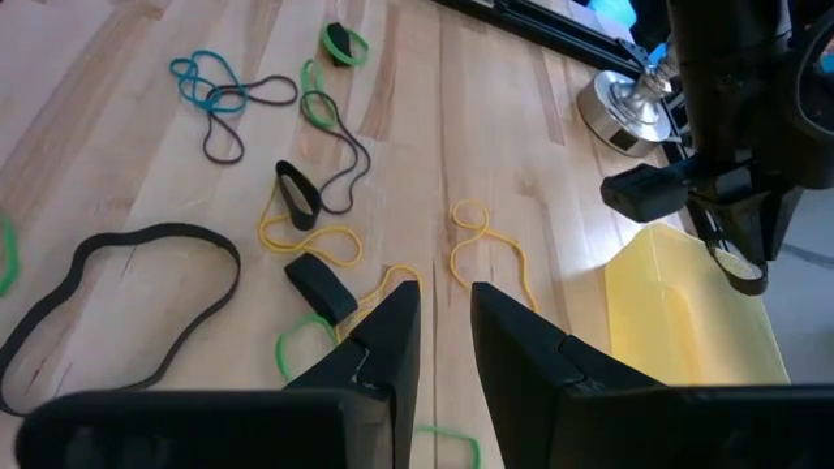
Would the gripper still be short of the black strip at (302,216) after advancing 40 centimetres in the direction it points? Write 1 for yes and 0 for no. 0
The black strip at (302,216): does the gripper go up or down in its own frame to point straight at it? down
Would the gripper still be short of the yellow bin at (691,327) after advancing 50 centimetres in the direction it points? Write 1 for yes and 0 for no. 0
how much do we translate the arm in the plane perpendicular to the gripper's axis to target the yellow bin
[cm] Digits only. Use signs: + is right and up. 27.1, -18.5
